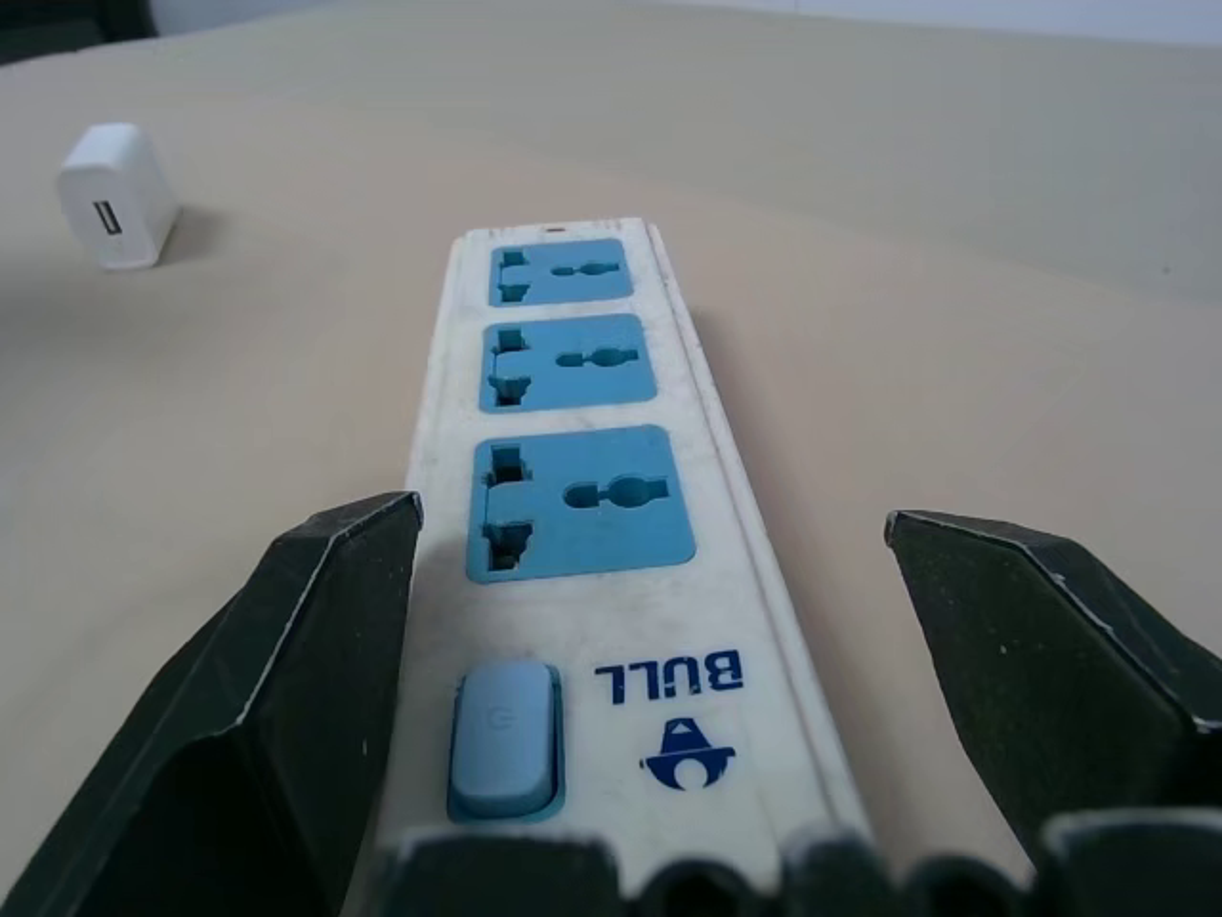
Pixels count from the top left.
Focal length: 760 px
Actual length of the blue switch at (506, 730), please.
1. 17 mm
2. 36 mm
1
